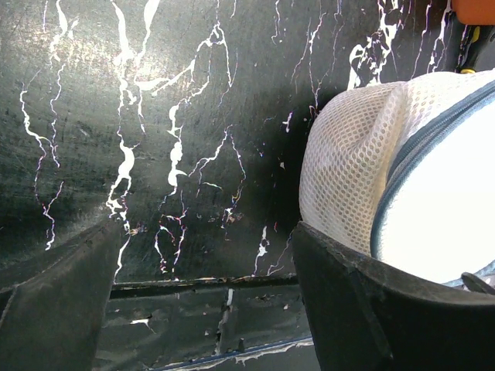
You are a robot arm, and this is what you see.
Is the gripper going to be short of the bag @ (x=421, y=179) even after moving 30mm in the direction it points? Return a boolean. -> true
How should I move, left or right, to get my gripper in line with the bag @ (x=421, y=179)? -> right
